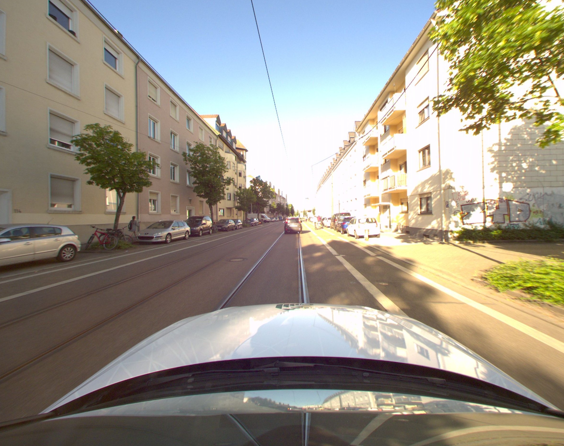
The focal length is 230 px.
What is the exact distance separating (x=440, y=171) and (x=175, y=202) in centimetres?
2279

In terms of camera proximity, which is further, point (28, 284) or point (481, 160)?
point (481, 160)

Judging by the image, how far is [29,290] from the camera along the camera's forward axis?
549 centimetres

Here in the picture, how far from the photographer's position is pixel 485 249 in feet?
27.9

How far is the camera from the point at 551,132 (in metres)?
4.07

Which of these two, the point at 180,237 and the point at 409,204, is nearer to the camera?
the point at 409,204

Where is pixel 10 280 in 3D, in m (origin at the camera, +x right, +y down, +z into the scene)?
(-7.37, 1.52, 6.67)

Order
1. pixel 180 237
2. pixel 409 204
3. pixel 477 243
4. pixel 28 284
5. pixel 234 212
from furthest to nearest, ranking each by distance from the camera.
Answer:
pixel 234 212 → pixel 180 237 → pixel 409 204 → pixel 477 243 → pixel 28 284

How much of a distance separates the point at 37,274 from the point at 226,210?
3313cm

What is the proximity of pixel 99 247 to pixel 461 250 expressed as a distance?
16.2 meters

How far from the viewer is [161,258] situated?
29.9 ft

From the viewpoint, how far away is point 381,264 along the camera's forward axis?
23.8 ft

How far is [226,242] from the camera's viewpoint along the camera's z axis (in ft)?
46.9

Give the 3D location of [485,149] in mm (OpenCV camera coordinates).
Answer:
(10310, -3687, 11135)

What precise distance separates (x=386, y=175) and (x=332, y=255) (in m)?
13.5

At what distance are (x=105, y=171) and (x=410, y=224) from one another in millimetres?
17946

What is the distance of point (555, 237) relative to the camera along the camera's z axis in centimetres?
1050

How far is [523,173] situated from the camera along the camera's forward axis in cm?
1105

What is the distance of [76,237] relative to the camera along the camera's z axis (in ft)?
31.3

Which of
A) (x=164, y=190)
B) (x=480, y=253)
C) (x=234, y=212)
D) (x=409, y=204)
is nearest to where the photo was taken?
(x=480, y=253)

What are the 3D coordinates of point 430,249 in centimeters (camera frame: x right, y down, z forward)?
(616, 110, 935)

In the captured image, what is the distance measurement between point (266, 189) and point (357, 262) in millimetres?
47786
